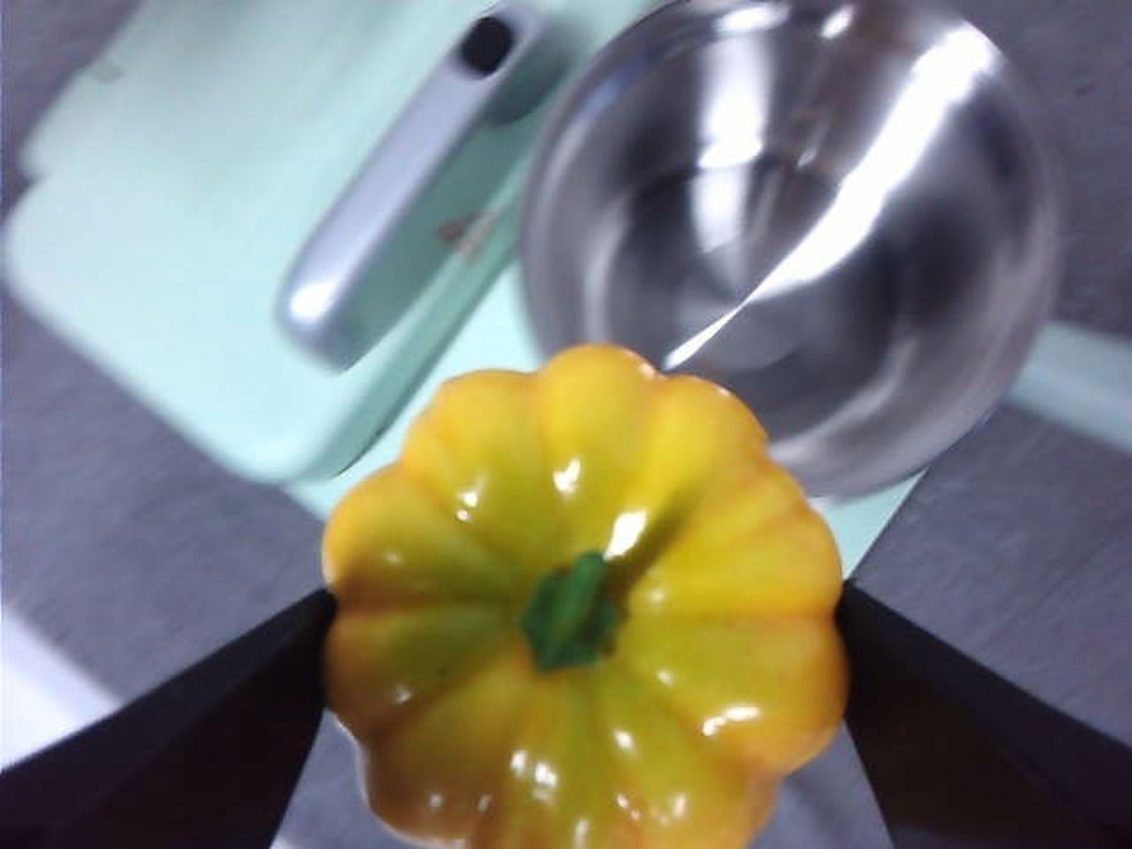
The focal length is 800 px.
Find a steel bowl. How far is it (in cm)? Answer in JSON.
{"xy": [791, 198], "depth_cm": 28.2}
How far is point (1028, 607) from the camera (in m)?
0.350
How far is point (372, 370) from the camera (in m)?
0.296
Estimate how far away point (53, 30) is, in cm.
41.5
